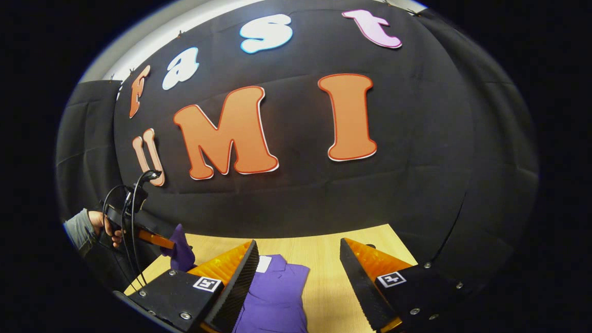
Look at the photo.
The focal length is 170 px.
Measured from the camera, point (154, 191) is 60.2 centimeters away.
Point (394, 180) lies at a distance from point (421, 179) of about 12.8 centimeters.
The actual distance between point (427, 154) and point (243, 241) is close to 87.7 centimeters.
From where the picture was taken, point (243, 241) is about 66.9 centimeters away.
